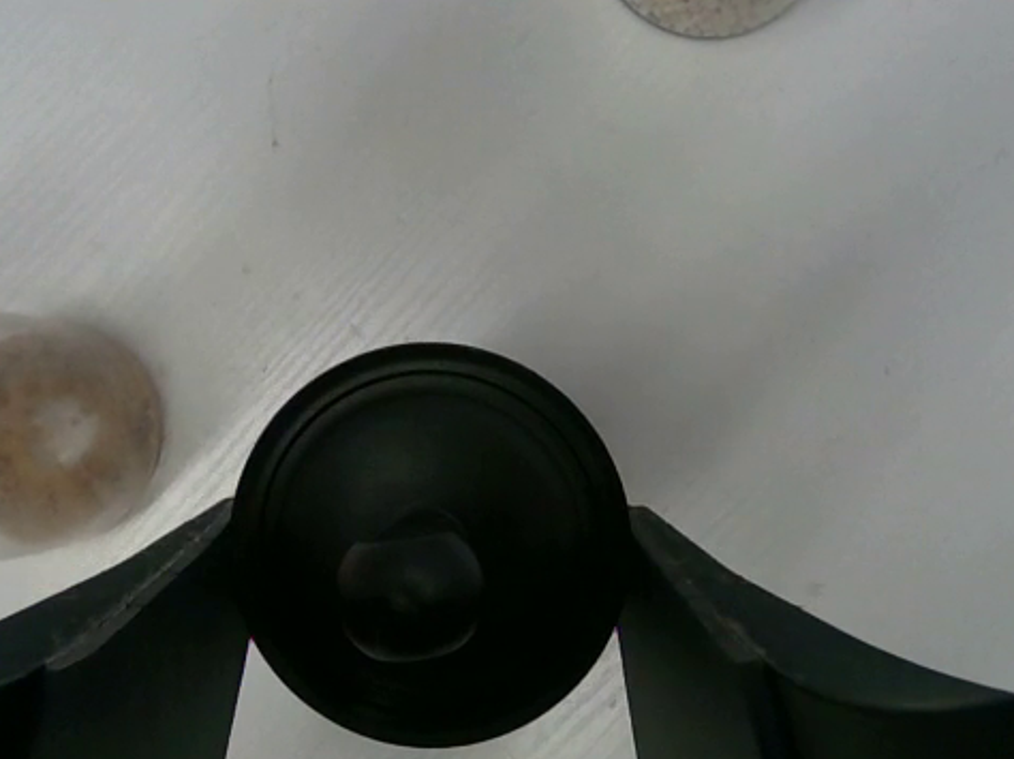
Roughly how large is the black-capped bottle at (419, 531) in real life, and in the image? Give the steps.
Real size ~ 5.9 cm
Edges: (295, 395), (564, 691)
Size in the image = sqrt((564 - 295)**2 + (691 - 395)**2) = 400 px
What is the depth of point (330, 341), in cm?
23.2
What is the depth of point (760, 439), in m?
0.230
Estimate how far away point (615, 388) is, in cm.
23.1
